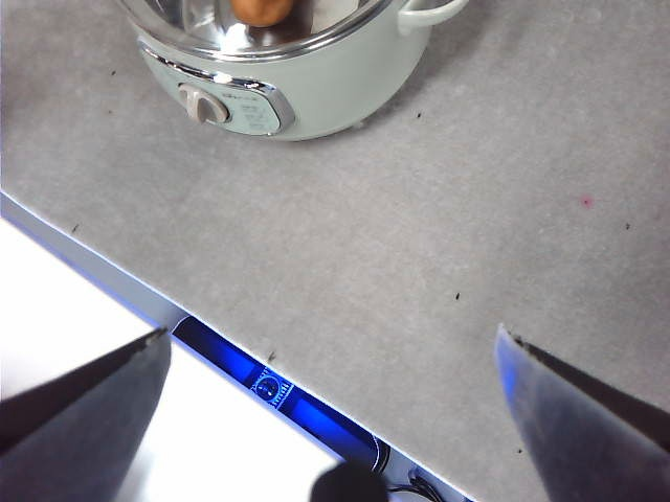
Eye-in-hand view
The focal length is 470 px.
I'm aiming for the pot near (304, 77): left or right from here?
Left
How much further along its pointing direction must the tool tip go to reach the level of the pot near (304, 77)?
9.0 in
